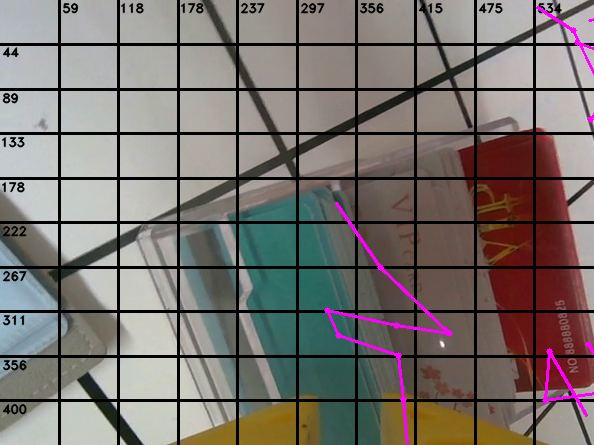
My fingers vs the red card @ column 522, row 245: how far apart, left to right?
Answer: right 2.2 in
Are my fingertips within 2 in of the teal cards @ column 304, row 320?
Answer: yes
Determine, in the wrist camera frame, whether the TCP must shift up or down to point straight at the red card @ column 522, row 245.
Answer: up
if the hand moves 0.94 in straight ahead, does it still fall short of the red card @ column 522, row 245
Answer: yes
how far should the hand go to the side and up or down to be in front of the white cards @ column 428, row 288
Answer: right 0.9 in; up 0.3 in
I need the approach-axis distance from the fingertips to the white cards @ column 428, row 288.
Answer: about 1.6 in
